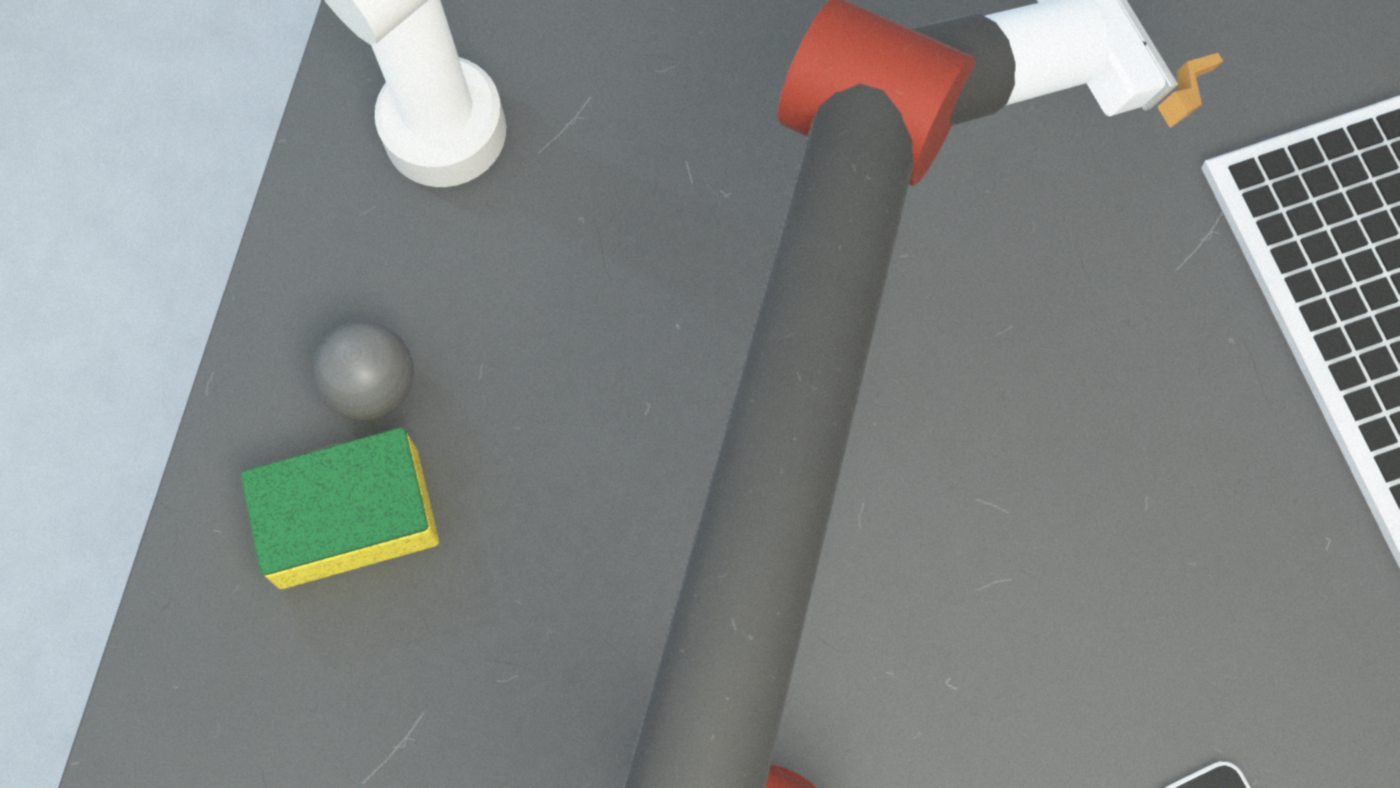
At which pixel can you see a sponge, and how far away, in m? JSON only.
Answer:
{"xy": [339, 508], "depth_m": 0.972}

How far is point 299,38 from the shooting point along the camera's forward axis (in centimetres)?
214.1

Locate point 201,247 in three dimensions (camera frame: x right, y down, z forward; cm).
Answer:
(-57.5, -16.9, 205.3)

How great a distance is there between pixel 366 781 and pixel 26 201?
1.35 meters

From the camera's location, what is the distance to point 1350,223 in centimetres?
103.0

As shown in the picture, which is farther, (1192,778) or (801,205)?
(1192,778)

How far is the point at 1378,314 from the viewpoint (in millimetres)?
1011

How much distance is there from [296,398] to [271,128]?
3.753 ft

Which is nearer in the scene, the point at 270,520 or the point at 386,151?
the point at 270,520

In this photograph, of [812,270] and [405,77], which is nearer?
[812,270]

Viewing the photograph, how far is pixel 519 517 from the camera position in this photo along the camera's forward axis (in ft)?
3.30

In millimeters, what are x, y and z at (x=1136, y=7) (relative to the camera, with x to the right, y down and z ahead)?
(271, -240, 1103)

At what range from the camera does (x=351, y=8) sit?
35.39 inches

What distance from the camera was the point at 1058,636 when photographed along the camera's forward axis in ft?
3.19

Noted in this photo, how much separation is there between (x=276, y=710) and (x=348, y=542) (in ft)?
0.34

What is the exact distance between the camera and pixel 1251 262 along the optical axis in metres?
1.04

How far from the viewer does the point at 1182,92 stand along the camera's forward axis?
94.5 centimetres

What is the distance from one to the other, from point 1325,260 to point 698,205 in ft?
1.20
